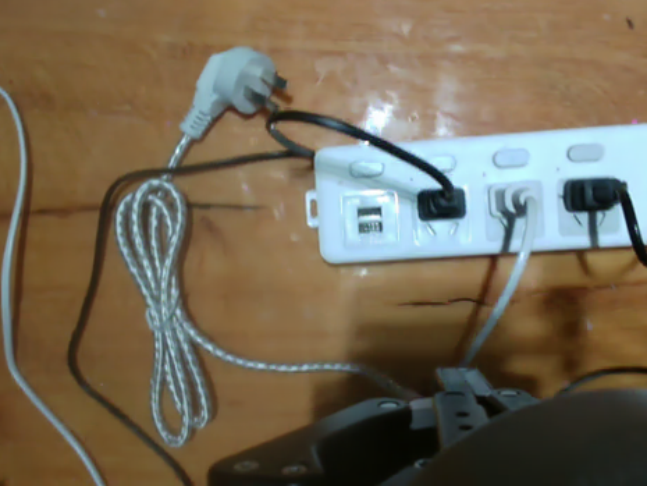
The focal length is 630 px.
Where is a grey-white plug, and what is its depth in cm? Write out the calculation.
Location: (238, 82)
Edges: (212, 56), (235, 109)
Size in pixels = √((235 - 212)² + (109 - 56)²) = 58 px
Real size ≈ 3.5 cm
Distance from the camera = focal length × real size / size in pixels = 630 × 3.5 / 58 = 38.0 cm
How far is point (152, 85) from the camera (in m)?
0.40
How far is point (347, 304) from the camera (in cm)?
40.1
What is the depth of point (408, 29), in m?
0.40
